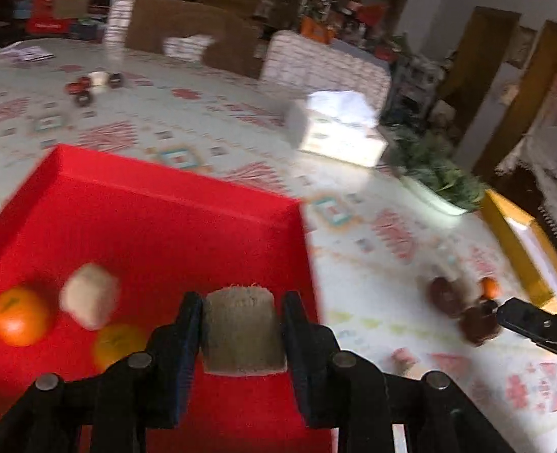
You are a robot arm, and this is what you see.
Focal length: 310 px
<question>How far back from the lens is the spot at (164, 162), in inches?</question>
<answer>roughly 12.4 inches</answer>
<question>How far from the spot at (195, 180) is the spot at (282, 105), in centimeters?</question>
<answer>roughly 38.7 centimeters</answer>
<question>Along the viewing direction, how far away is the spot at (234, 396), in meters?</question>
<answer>roughly 0.167 meters</answer>
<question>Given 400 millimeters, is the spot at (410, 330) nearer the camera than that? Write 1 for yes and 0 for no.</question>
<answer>1</answer>
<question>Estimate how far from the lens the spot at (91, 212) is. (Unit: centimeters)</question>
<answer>roughly 22.3 centimeters</answer>
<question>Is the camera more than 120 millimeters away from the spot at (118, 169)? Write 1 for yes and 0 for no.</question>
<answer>1</answer>
